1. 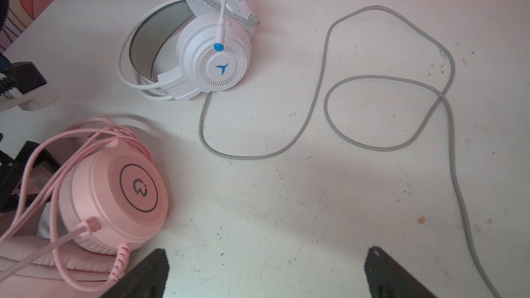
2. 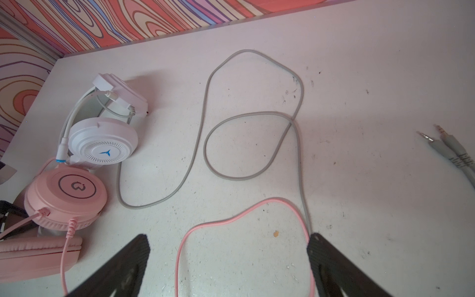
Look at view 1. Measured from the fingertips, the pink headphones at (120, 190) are 16.7 cm away.
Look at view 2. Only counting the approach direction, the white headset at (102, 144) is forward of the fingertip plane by 18.6 cm.
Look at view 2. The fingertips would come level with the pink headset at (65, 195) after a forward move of 13.8 cm.
